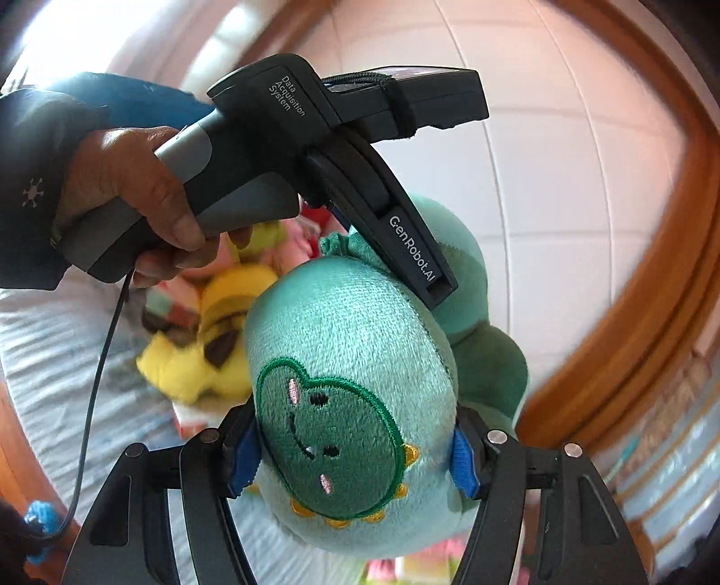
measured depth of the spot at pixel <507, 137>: 652 millimeters
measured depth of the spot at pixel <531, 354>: 822 millimeters
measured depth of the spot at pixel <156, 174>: 75 millimeters
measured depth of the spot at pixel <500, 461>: 63 millimeters
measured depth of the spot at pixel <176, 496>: 195 millimeters
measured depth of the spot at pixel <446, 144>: 723 millimeters
